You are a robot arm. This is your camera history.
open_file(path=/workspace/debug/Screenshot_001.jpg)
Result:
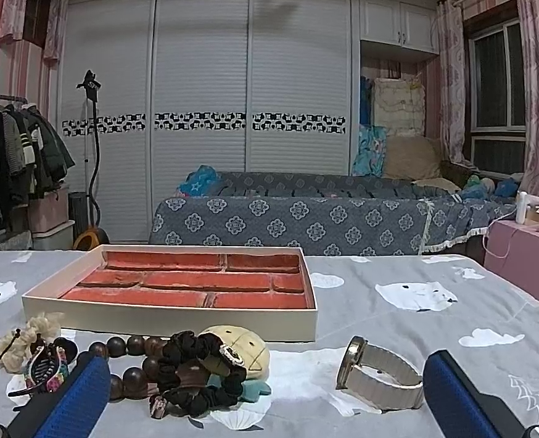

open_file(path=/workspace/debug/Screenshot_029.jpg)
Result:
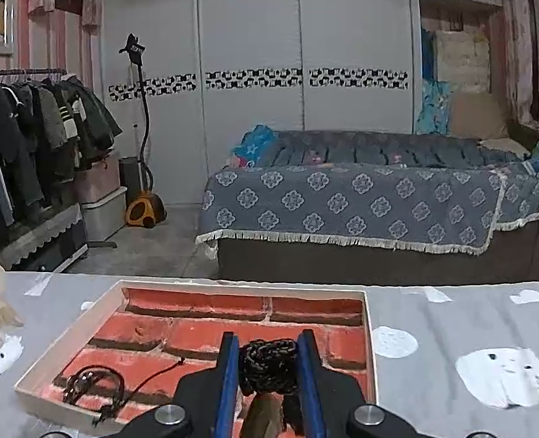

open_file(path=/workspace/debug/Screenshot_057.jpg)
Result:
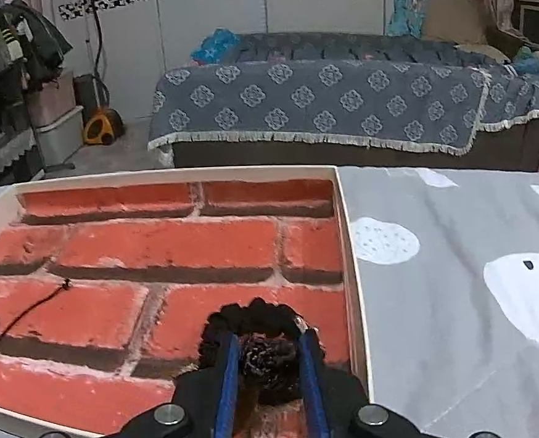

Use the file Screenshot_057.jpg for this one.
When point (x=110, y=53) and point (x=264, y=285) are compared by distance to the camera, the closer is point (x=264, y=285).
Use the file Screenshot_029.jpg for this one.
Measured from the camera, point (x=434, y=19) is 3.17 meters away.
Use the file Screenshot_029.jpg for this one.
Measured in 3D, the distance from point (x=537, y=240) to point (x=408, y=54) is 2.30 meters.
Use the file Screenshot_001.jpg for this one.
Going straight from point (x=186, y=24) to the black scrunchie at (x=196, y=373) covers 3.79 meters.
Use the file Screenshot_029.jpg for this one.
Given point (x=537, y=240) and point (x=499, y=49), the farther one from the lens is point (x=499, y=49).
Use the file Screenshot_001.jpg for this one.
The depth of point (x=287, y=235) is 1.70 meters.
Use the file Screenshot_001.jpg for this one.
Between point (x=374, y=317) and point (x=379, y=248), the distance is 1.40 meters.
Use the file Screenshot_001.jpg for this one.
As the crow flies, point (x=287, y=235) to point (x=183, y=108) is 2.35 meters.
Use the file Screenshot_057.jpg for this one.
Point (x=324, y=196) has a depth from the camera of 0.32 meters.
